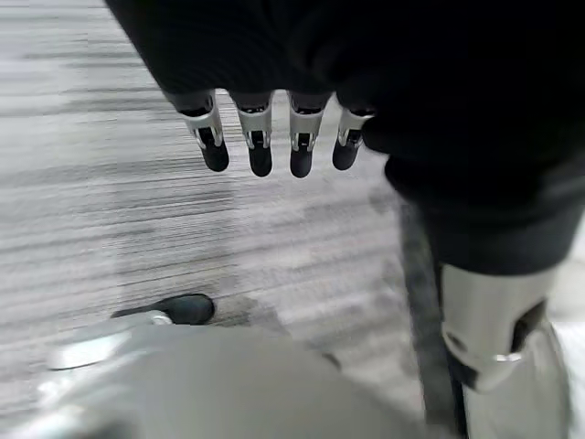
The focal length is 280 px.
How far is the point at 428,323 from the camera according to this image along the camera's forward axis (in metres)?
0.737

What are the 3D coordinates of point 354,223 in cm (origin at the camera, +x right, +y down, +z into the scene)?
(13.4, -3.2, 68.3)

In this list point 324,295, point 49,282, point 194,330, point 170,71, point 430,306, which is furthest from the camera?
point 430,306

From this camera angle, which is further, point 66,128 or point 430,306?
point 430,306

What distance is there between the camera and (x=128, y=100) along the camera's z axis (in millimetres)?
547

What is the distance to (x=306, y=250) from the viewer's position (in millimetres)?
642

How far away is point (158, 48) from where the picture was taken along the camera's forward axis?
0.066 m

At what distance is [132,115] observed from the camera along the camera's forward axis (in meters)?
0.548

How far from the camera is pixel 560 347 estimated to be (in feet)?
1.352

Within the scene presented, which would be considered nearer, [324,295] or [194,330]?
[194,330]

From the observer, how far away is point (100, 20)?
0.541 m

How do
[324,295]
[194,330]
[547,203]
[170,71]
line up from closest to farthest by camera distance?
1. [547,203]
2. [170,71]
3. [194,330]
4. [324,295]

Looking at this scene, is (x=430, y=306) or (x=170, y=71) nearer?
(x=170, y=71)

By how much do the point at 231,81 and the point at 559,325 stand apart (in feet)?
1.783

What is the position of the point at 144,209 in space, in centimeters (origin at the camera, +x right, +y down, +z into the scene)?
(-29.1, -5.2, 54.6)

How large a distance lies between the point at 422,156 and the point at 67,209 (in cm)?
62.7

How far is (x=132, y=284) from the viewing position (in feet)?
1.751

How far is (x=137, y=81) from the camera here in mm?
554

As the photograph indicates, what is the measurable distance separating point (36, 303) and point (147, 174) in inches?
11.37

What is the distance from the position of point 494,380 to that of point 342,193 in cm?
61.1

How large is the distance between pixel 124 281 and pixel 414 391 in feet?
2.313

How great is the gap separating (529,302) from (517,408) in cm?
60.6

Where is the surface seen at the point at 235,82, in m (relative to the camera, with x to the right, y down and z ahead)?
(-0.017, -0.041, 0.077)
